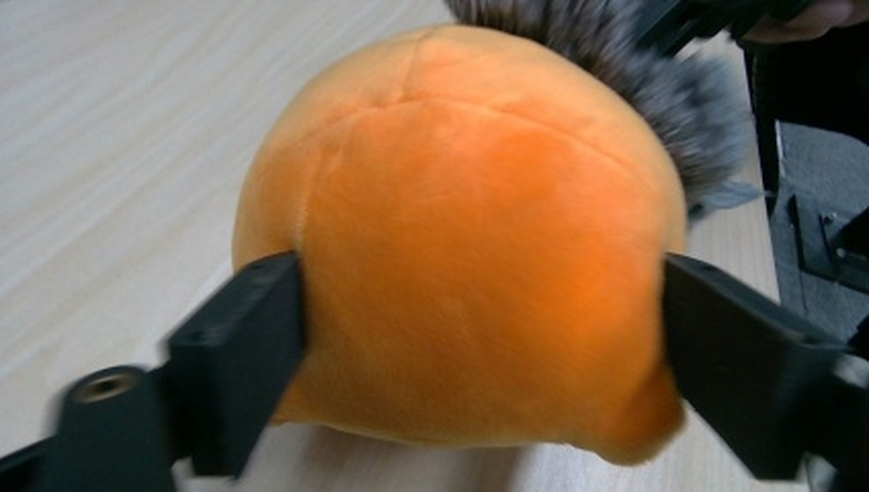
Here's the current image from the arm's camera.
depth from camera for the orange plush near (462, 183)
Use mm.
79mm
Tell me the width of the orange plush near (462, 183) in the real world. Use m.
0.089m
